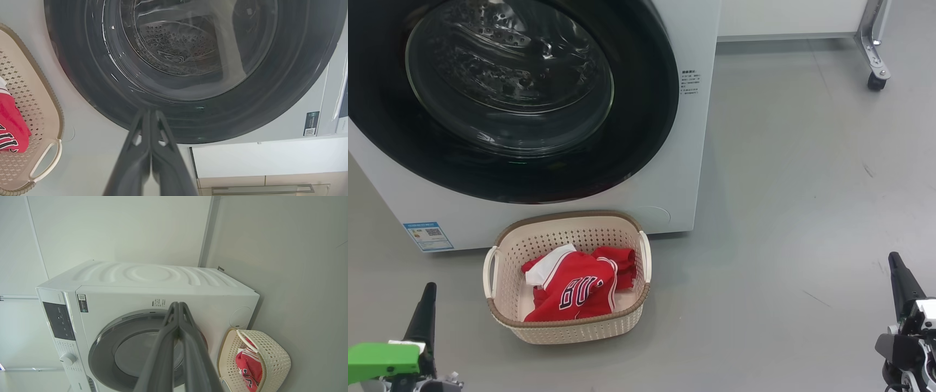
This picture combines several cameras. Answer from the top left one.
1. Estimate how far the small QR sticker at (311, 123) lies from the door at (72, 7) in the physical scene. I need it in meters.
0.473m
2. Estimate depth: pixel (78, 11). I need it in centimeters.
34.3cm
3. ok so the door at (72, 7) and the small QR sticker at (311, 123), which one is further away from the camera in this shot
the small QR sticker
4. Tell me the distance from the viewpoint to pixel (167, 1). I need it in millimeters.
406mm
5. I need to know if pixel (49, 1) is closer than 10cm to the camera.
no
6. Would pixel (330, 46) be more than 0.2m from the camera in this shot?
yes
